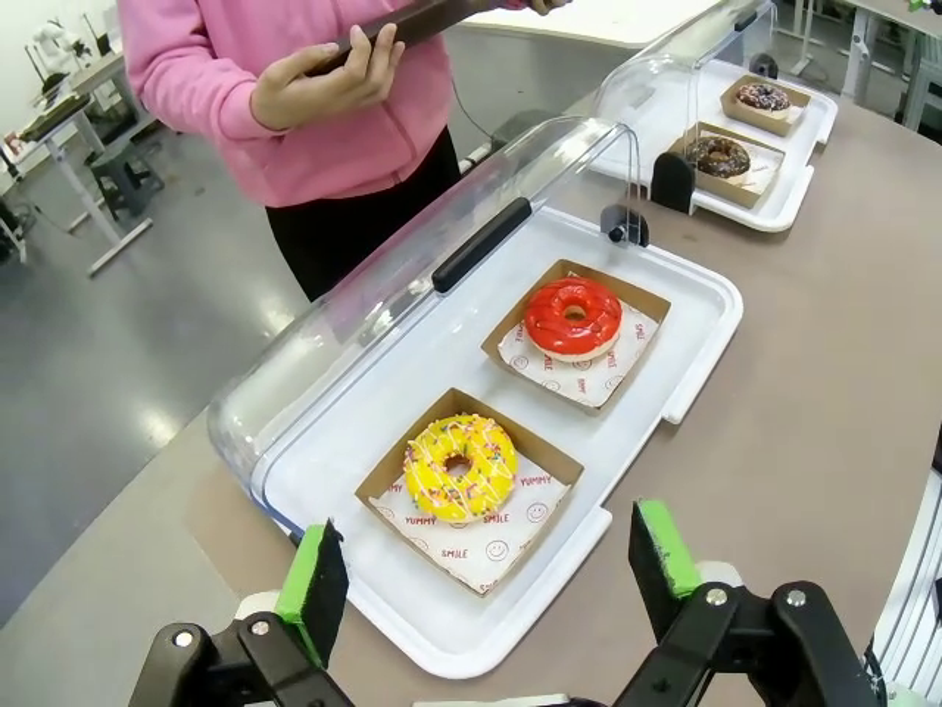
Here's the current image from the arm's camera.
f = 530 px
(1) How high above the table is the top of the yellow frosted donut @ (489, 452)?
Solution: 4.2 centimeters.
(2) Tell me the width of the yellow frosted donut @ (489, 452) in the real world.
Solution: 9.1 centimeters.
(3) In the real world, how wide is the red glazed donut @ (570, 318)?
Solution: 8.9 centimeters.
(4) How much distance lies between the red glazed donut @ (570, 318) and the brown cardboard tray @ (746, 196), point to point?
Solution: 29.8 centimeters.
